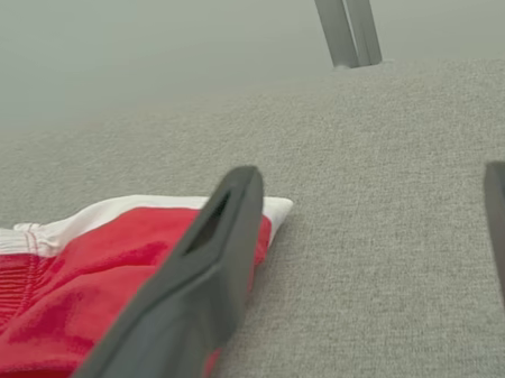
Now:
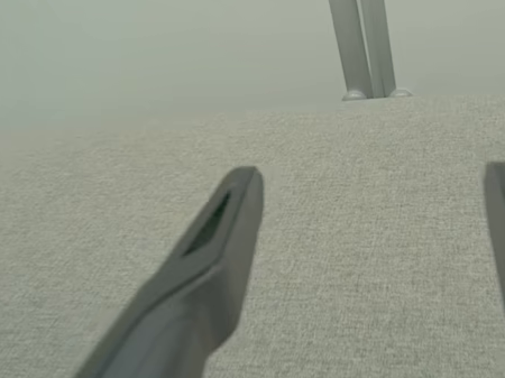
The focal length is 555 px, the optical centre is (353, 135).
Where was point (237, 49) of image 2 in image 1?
[221, 33]
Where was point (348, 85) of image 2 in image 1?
[332, 56]
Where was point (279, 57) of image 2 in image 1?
[264, 37]
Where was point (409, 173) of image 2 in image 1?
[391, 133]
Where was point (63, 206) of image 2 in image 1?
[53, 194]
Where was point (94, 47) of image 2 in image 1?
[78, 42]
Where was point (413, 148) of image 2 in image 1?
[395, 109]
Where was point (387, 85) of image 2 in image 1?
[374, 57]
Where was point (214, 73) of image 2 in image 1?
[200, 58]
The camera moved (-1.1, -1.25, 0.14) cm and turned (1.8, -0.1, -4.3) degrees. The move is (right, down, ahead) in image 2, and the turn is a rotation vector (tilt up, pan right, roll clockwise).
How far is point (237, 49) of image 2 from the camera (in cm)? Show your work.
In image 1: (221, 33)
Lens distortion: small
Without the rotation = (221, 33) rotated by (-1.8, 0.1, 4.3) degrees = (230, 41)
Disparity in y = 41 - 49 = -8 px, too small to triangulate
Estimated depth ≈ 82.5 cm
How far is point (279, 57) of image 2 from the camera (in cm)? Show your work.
In image 1: (264, 37)
Lens distortion: small
Without the rotation = (264, 37) rotated by (-1.8, 0.1, 4.3) degrees = (272, 49)
Disparity in y = 49 - 57 = -8 px, too small to triangulate
Estimated depth ≈ 81.9 cm
